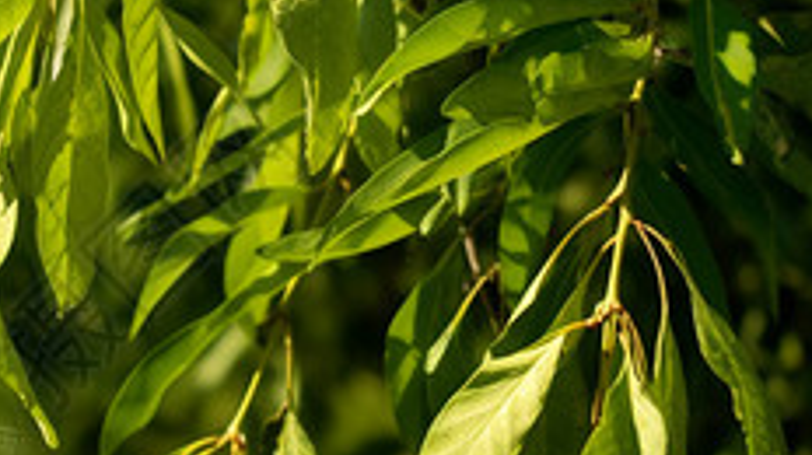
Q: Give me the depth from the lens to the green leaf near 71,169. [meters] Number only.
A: 0.719
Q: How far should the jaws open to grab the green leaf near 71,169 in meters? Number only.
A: 0.020
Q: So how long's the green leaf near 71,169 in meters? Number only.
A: 0.083
